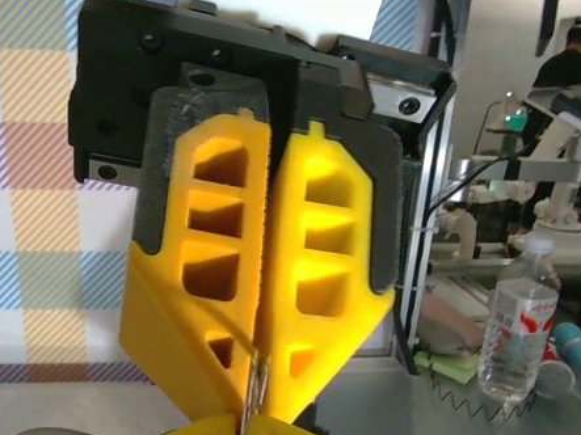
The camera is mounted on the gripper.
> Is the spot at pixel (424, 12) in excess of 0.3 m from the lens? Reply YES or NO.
YES.
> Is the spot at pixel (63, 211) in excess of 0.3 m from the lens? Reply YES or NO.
YES.
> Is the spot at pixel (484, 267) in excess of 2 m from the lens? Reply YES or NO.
NO.
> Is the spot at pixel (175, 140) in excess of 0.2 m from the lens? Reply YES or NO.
NO.
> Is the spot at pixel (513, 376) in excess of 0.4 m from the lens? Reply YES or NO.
YES.
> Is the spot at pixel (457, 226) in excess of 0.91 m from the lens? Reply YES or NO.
YES.
